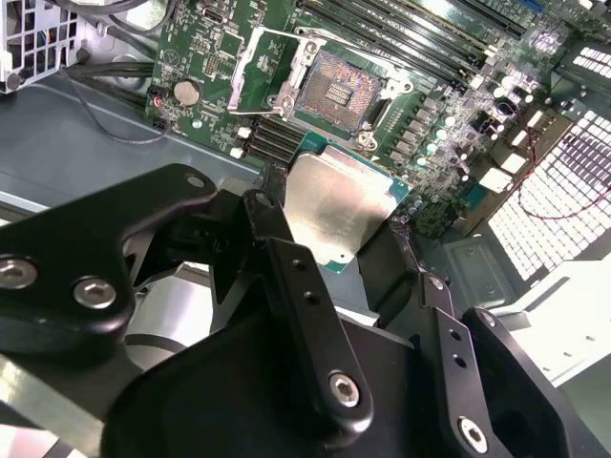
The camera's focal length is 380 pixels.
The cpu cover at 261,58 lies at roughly 29 cm from the camera.
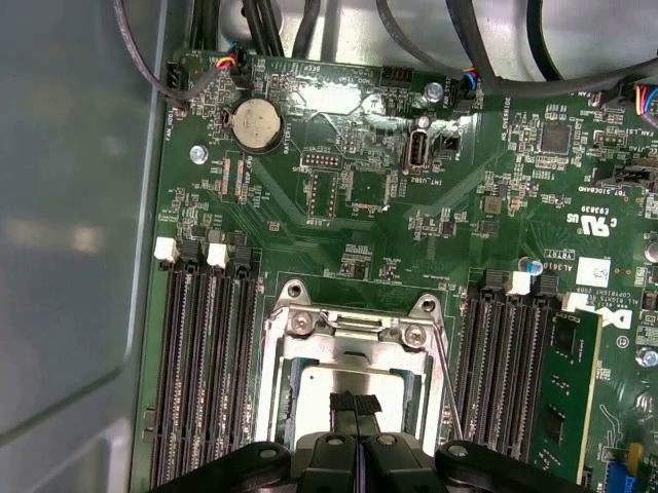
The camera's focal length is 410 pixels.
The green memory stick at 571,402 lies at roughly 14 cm from the camera.
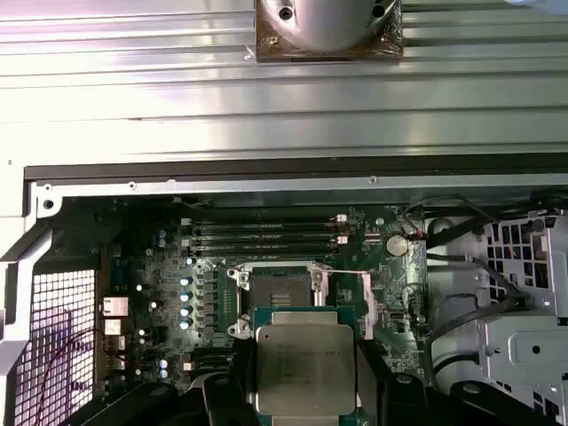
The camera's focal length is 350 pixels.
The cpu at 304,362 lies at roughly 15 cm from the camera.
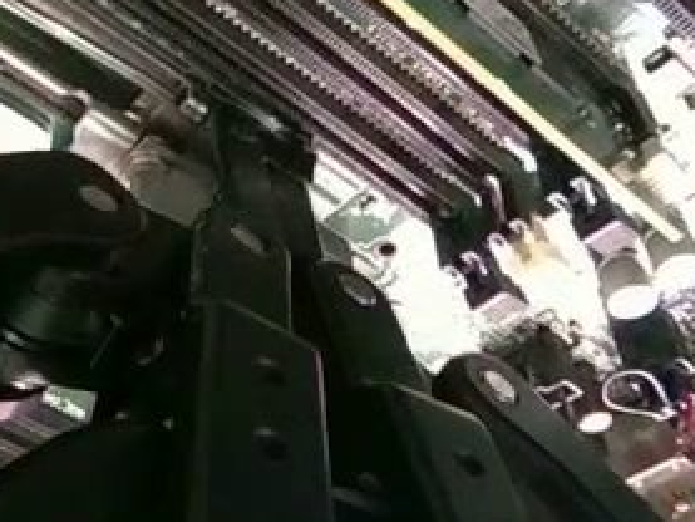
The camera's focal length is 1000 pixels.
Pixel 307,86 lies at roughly 15 cm from the camera.
